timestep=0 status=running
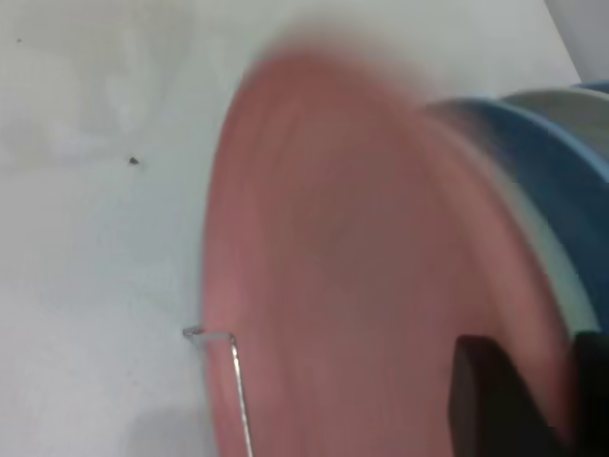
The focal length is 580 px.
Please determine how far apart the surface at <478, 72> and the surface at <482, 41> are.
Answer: 29 millimeters
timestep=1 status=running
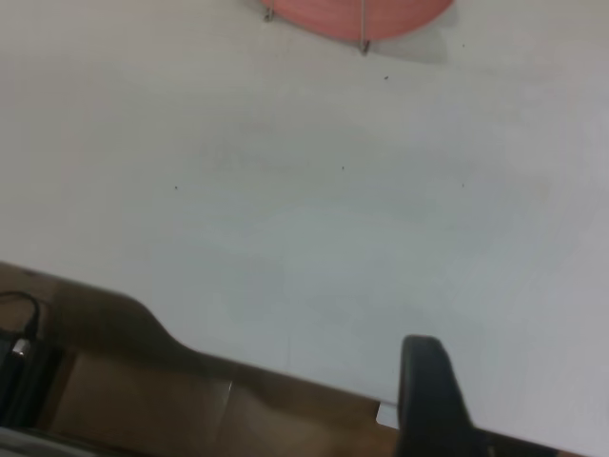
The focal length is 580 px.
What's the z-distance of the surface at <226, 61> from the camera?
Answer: 465 millimeters
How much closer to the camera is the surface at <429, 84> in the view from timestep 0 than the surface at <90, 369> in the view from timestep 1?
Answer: 860 millimeters
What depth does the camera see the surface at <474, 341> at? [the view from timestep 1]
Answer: 402 millimeters
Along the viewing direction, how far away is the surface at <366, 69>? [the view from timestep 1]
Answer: 465 millimeters
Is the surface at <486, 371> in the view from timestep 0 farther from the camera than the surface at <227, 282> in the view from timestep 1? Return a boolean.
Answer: false
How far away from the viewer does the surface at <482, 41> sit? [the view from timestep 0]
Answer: 432 millimeters
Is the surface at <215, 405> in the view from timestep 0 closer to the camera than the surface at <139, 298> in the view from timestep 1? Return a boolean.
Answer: true
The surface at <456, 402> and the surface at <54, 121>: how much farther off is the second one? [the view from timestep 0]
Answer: 201 millimeters
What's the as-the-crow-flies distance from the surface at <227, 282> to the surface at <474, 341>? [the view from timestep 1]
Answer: 177 millimeters
